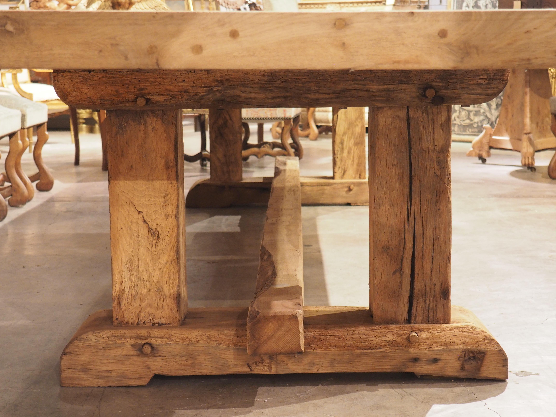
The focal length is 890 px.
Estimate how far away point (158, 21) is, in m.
2.27
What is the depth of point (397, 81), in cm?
249.7
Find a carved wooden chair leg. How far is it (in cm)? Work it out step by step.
Position in the image: (13, 173)
Edges: (12, 133), (18, 206)
Apparent size = √((18 - 12)² + (206 - 133)²) = 73 px
True size ≈ 33.0 cm
Distance = focal length × true size / apparent size = 890 × 33.0 / 73 = 402.3 cm
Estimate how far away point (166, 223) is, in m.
2.57
